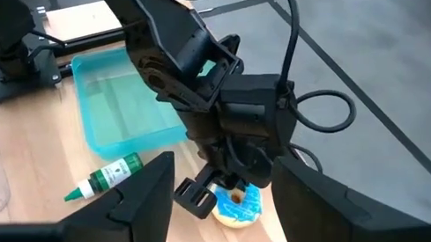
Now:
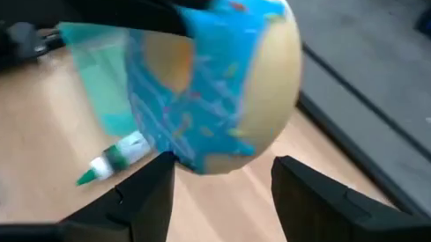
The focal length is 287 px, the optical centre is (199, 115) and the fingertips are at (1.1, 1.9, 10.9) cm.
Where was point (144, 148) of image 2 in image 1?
[125, 174]
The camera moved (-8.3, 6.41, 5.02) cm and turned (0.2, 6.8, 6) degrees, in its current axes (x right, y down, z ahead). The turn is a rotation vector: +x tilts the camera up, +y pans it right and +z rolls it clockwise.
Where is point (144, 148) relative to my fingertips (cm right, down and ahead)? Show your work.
Match in image 1: (125, 174)
Lens distortion: small
Corrected for the turn = (125, 174) rotated by (-0.2, -6.8, -6) degrees = (94, 187)
Shift in x = 94 - 144 = -50 px
Pixels from centre = 94 - 199 = -105 px
Depth = (focal length * move right - pixels from centre * move ahead) / shift = (287 * (-8.3) - (-105) * 5.02) / (-50) = (-2382.1 - (-527.1)) / (-50) = -1855 / (-50) = 37.1 cm
Right of the camera = (x - centre x) * depth / focal length = (144 - 199) * 37.1 / 287 = -7.1 cm
Down from the camera = (y - centre y) * depth / focal length = (148 - 115) * 37.1 / 287 = 4.3 cm
Offset = (right, down, depth) - fingertips = (-7.1, 4.3, 37.1) - (1.1, 1.9, 10.9) = (-8.2, 2.4, 26.2) cm
Between the fingers? no
